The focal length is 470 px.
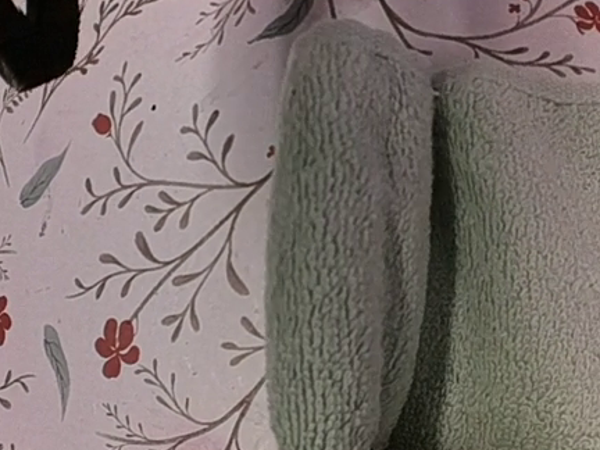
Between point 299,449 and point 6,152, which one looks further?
point 6,152

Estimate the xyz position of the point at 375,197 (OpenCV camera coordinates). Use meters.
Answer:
(0.014, -0.005, 0.088)

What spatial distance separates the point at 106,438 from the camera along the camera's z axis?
0.131 metres

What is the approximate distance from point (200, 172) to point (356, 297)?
75 mm

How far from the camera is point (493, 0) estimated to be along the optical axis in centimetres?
12.4

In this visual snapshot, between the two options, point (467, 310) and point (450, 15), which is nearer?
point (467, 310)

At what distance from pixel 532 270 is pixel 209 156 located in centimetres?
9.6

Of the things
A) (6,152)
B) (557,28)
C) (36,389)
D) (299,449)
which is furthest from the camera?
(6,152)

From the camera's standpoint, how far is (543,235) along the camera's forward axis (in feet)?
0.298

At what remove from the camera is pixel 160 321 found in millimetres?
133

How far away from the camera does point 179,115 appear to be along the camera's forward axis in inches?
5.80

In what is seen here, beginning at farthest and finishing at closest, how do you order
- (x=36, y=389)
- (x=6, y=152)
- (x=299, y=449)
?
(x=6, y=152) > (x=36, y=389) > (x=299, y=449)

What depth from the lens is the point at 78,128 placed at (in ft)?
0.529

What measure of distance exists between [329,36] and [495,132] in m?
0.042

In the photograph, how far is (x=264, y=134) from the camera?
5.36 inches

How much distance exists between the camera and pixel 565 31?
0.115 meters

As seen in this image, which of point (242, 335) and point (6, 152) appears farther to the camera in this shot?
point (6, 152)

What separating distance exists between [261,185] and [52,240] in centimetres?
8.2

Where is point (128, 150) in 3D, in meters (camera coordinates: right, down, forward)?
(-0.058, -0.025, 0.151)

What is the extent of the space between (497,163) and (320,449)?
2.71 inches

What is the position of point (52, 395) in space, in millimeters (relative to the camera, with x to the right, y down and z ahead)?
(-86, 58, 141)

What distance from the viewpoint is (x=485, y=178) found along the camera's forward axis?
0.097m

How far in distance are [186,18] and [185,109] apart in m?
0.039
